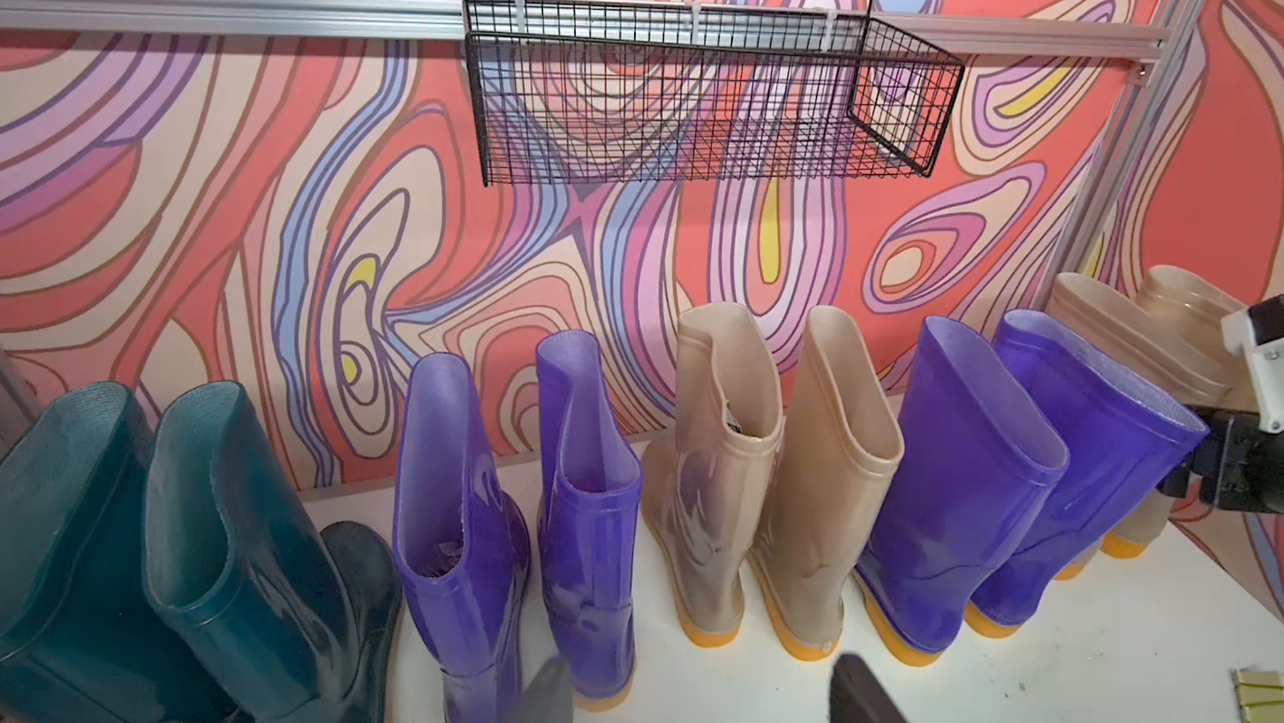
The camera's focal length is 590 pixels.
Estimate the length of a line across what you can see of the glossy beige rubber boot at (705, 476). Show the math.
True span ≈ 28.2 cm
Edges: (677, 609), (743, 306)
Span in the image = √((743 − 677)² + (609 − 306)²) = 310 px
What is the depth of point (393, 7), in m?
0.451
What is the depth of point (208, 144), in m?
0.488
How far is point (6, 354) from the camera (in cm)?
51.6
